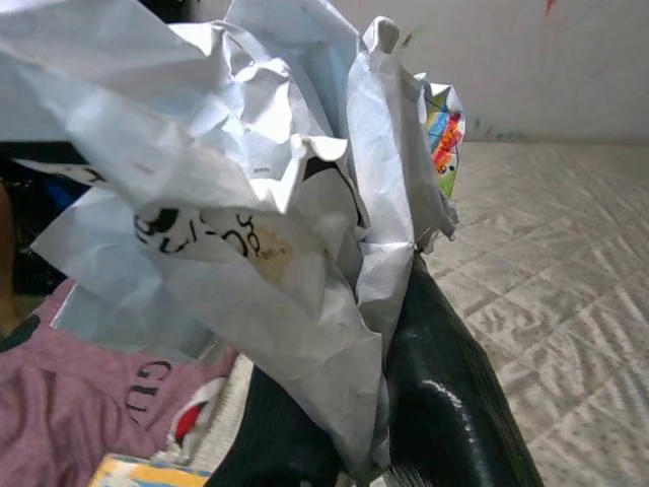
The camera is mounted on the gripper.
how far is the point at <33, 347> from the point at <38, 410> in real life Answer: ~19.0 centimetres
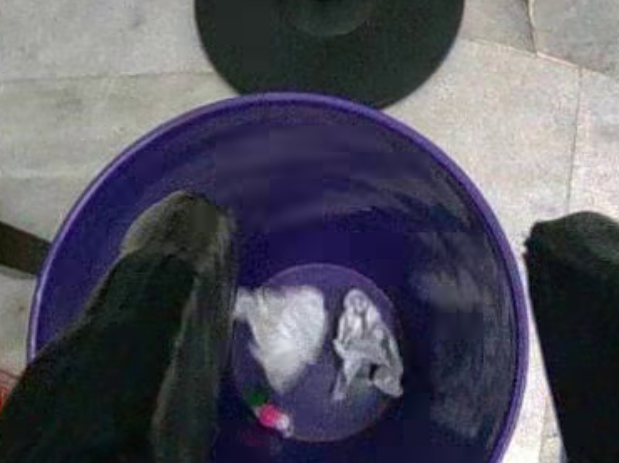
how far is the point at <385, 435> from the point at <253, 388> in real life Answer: ~12.9 centimetres
